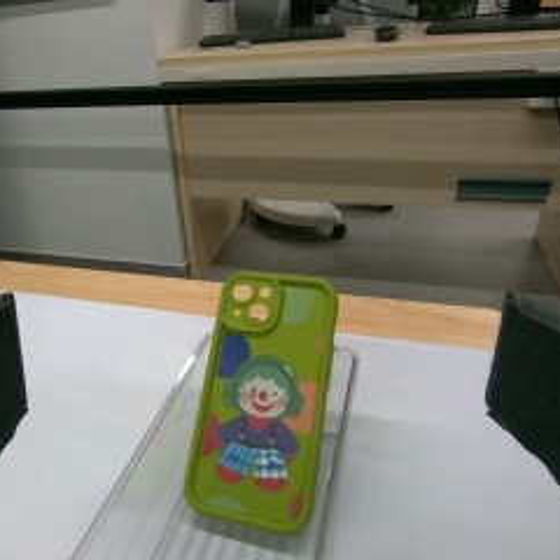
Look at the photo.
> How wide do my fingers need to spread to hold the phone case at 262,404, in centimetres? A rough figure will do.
7
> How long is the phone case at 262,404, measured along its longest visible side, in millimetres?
147
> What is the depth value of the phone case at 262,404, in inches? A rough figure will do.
12
